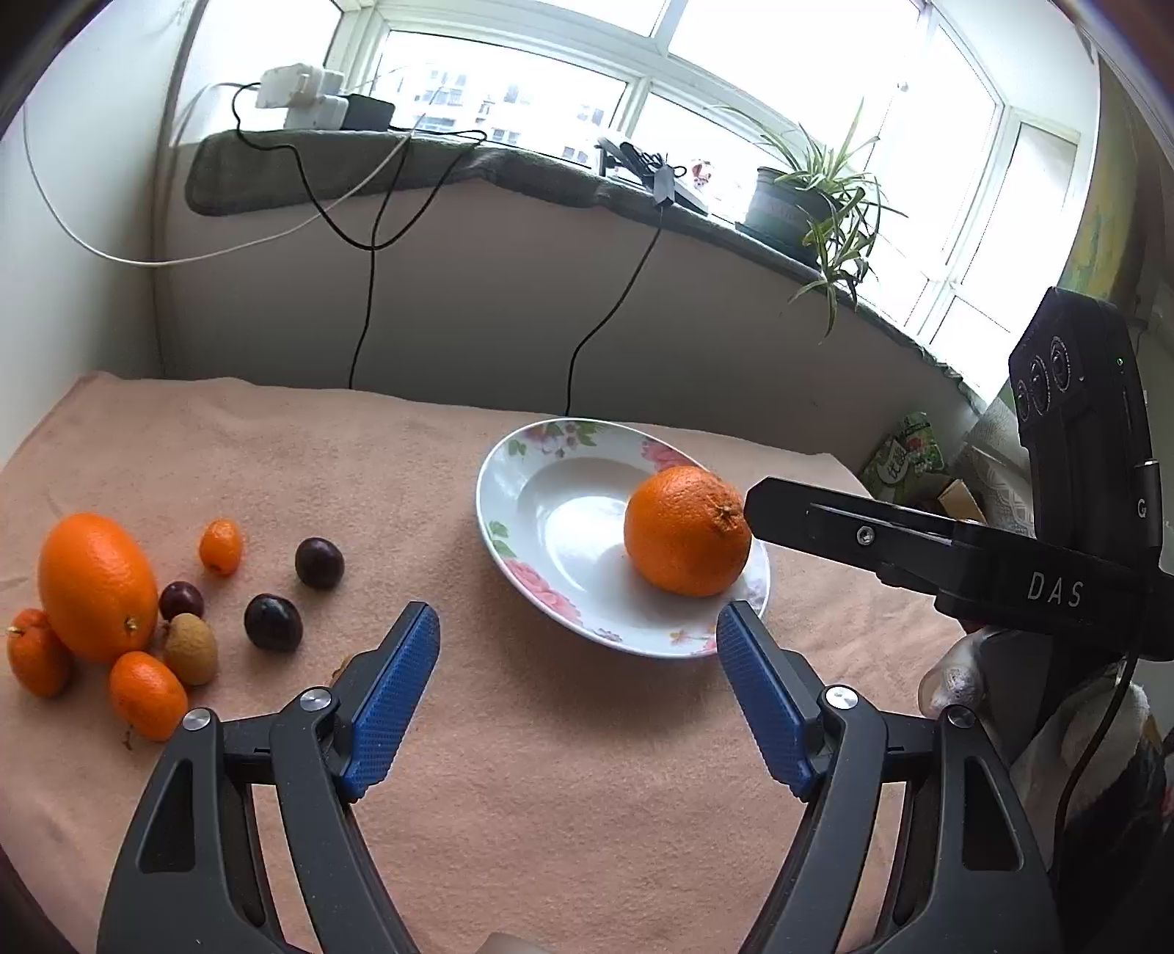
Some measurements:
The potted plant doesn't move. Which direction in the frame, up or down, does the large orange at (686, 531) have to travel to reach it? up
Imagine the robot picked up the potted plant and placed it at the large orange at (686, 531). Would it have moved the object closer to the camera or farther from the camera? closer
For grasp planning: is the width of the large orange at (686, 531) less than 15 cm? Yes.
